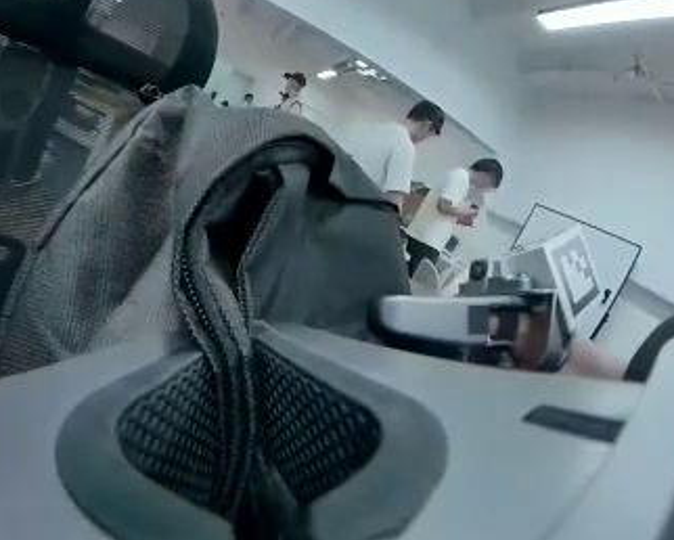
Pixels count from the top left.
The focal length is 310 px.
Less than 20 cm between the lens and the bag @ <222, 350>? Write 1 for yes and 0 for no.

1

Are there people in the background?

Yes, there are.

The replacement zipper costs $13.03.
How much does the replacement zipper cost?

The replacement zipper costs $13.03.

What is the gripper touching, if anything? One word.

Bag

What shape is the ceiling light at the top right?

Long and rectangular

